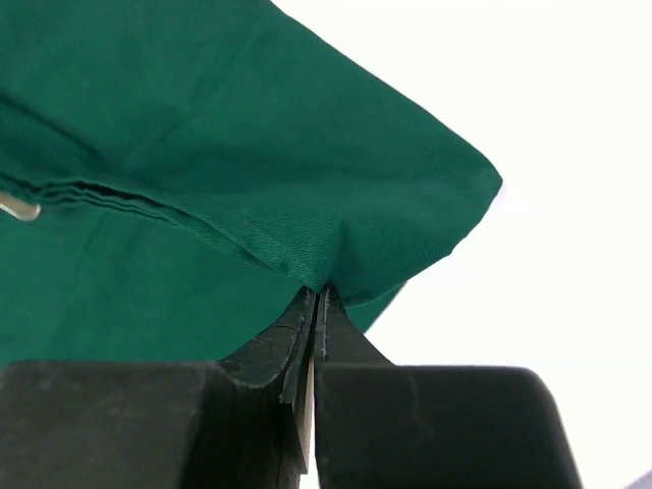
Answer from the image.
Q1. Kindly provide the distance between the spot at pixel 146,60 and the spot at pixel 206,354. In cm, please.
A1. Best guess: 23.3 centimeters.

Q2. What's the camera depth reading for the spot at pixel 444,63? In cm, please.
A2. 25.5 centimeters.

Q3. does the spot at pixel 344,411 sit further than 1.4 centimeters away from the lens
A3. Yes.

Q4. Guess how far the spot at pixel 146,60 is from the lens. In cm, please.
A4. It's roughly 26.7 centimeters from the lens.

